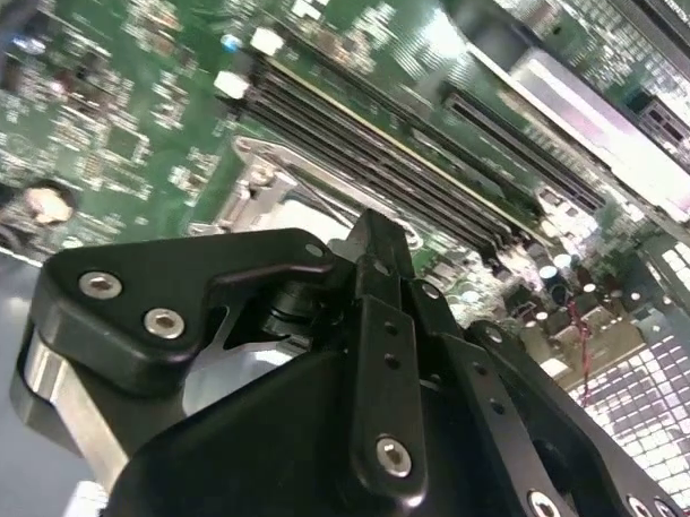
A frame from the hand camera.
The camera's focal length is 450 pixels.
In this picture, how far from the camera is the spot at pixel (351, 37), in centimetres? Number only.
16.9
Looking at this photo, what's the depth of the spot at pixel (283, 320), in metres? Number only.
0.108
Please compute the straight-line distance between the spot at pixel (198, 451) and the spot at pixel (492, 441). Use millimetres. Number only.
46
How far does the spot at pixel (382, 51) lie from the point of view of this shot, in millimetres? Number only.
172
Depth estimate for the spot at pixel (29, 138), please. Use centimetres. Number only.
20.2
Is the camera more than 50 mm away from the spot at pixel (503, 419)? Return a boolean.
true
